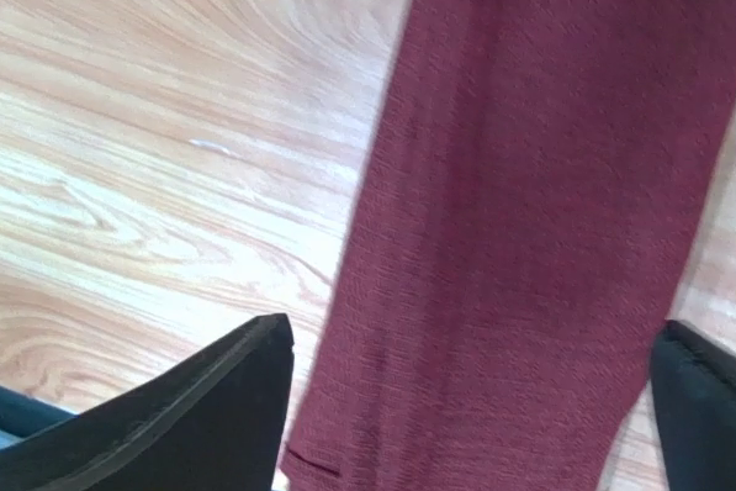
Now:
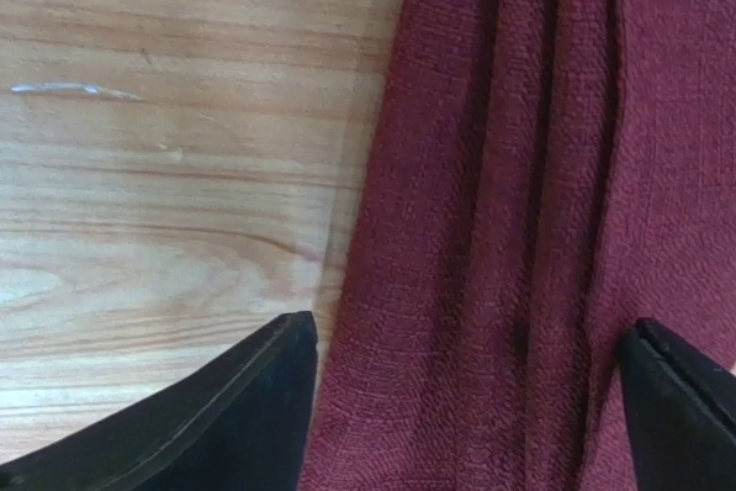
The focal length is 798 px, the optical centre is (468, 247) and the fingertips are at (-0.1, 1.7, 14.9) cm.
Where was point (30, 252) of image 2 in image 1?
[184, 230]
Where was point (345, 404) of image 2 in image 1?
[316, 381]
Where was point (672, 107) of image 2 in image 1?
[493, 226]
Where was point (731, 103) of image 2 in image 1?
[552, 237]
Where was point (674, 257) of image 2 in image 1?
[501, 341]
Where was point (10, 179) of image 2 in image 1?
[181, 188]
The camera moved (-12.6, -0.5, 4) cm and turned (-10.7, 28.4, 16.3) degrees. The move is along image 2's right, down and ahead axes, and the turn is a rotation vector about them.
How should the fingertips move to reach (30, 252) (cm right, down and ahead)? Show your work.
Match in image 1: (184, 230)
Lens distortion: small
With the camera's turn undone = (184, 230) rotated by (10.7, -28.4, -16.3) degrees = (-437, 229)
Parallax in x = -437 − 30 = -467 px
Pixels from centre = -437 − 468 = -905 px
Depth = (focal length × move right − pixels from centre × move ahead) / parallax = (798 × (-12.6) − (-905) × 4) / (-467) = (-10054.8 − (-3620)) / (-467) = -6434.8 / (-467) = 13.8 cm
Right of the camera = (x − centre x) × depth / focal length = (30 − 468) × 13.8 / 798 = -7.6 cm
Down from the camera = (y − centre y) × depth / focal length = (252 − 247) × 13.8 / 798 = 0.1 cm
Offset = (right, down, depth) − fingertips = (-7.6, 0.1, 13.8) − (-0.1, 1.7, 14.9) = (-7.5, -1.6, -1.1) cm
Between the fingers? no
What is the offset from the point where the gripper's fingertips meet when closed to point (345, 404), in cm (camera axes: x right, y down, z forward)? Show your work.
Match in image 1: (316, 381)
Lens distortion: small
With the camera's turn undone = (316, 381) rotated by (10.7, -28.4, -16.3) degrees = (-130, 355)
Parallax in x = -130 − 345 = -475 px
Pixels from centre = -130 − 468 = -598 px
Depth = (focal length × move right − pixels from centre × move ahead) / parallax = (798 × (-12.6) − (-598) × 4) / (-475) = (-10054.8 − (-2392)) / (-475) = -7662.8 / (-475) = 16.1 cm
Right of the camera = (x − centre x) × depth / focal length = (345 − 468) × 16.1 / 798 = -2.5 cm
Down from the camera = (y − centre y) × depth / focal length = (404 − 247) × 16.1 / 798 = 3.2 cm
Offset = (right, down, depth) − fingertips = (-2.5, 3.2, 16.1) − (-0.1, 1.7, 14.9) = (-2.4, 1.5, 1.2) cm
Between the fingers? no
